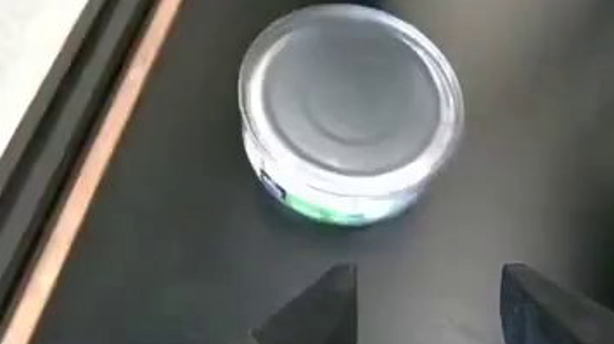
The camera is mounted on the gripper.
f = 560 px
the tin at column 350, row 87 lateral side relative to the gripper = Left.
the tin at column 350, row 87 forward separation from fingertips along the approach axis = 10.9 cm.
